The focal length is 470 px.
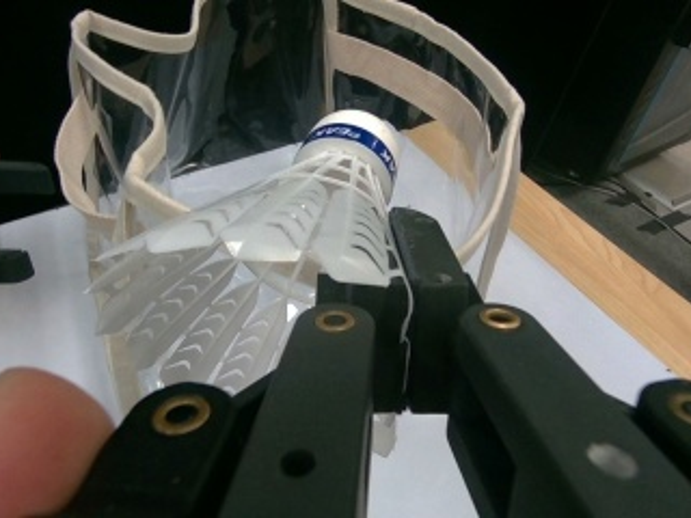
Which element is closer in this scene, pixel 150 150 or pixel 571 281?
pixel 150 150

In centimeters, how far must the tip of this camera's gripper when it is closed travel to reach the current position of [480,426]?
4.4

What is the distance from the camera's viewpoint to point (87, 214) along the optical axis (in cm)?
21.5

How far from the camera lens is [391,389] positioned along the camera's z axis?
9.0cm

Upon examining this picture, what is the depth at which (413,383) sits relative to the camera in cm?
8.7

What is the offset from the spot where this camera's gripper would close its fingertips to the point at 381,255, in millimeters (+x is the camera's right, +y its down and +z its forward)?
(-3, -7, -14)

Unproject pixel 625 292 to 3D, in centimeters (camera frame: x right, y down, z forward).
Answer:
(26.2, 3.1, 43.3)

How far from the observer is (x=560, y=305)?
39.2 centimetres

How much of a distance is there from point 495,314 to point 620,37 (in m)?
1.484

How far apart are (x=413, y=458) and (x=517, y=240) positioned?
0.767 ft

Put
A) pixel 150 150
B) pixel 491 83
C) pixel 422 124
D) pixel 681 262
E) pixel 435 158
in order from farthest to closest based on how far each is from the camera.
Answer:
pixel 681 262 → pixel 422 124 → pixel 435 158 → pixel 491 83 → pixel 150 150

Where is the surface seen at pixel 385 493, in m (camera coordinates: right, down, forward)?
(0.025, 0.146, 0.291)

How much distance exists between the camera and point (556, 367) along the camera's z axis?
0.064 metres

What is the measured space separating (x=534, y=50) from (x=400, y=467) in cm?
142.4

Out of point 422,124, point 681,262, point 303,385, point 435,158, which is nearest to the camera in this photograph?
point 303,385

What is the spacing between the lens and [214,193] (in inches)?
18.73

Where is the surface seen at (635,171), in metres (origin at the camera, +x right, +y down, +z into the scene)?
(1.062, -0.320, 1.687)

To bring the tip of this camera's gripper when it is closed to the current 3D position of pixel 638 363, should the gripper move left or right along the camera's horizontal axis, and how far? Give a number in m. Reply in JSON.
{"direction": "right", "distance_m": 0.215}

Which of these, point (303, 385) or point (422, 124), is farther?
point (422, 124)

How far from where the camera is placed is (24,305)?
0.377 m

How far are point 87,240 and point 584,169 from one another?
1.530 meters

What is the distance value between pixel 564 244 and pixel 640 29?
1.091 metres

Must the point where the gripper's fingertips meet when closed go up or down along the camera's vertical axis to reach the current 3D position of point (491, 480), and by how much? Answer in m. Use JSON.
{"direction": "down", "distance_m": 0.027}

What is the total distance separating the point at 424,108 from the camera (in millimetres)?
318

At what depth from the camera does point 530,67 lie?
4.641 feet

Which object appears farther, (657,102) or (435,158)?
(657,102)

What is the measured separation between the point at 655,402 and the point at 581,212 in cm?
165.1
